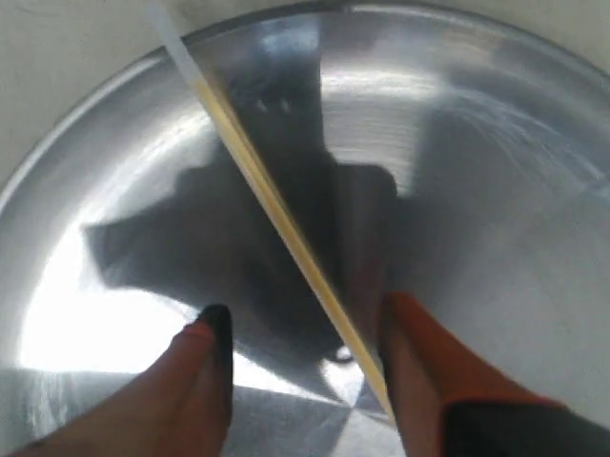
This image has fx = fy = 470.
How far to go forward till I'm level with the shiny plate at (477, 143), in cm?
5 centimeters.
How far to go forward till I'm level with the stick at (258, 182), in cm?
5 centimeters.
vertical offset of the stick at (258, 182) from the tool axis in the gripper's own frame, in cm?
Up 3 centimeters.
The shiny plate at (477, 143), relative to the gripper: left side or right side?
Right.
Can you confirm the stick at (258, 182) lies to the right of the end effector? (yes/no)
No.
